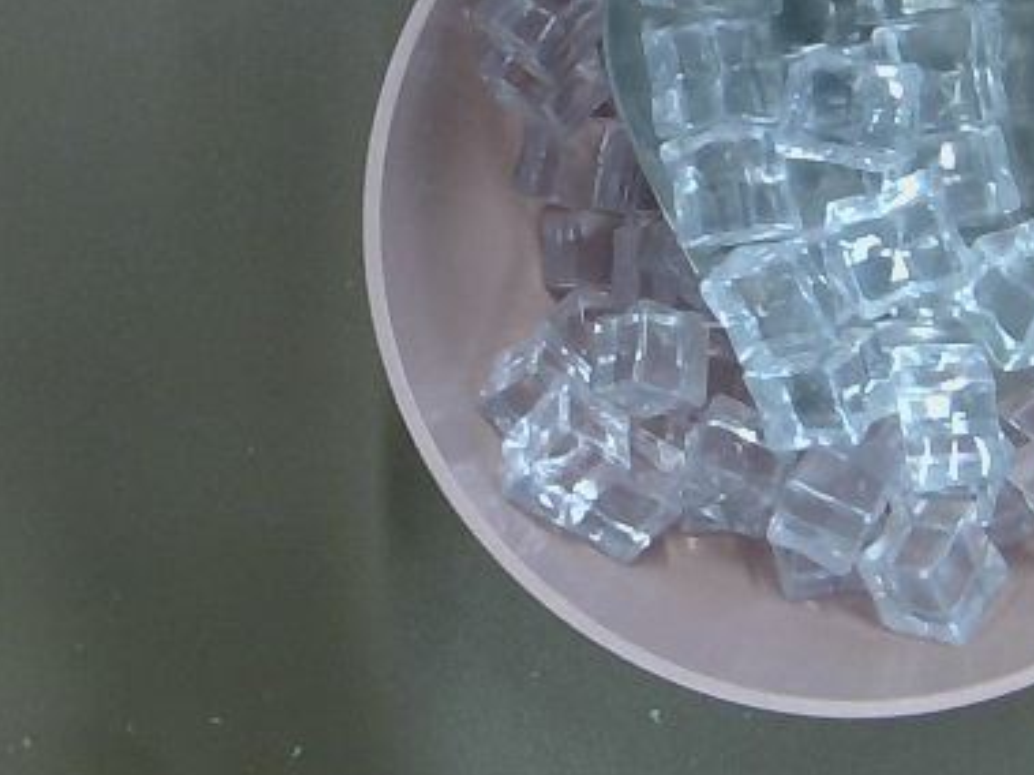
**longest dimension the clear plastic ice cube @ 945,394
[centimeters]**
It comes to about 3.0cm.

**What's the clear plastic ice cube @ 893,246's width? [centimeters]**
2.8cm

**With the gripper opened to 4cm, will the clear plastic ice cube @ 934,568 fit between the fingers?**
yes

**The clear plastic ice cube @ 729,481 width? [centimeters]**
I'd say 2.3cm.

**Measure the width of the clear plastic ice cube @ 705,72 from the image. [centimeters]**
Around 2.8cm, I'd say.

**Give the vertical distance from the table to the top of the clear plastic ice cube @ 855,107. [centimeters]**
It reaches 9.3cm.

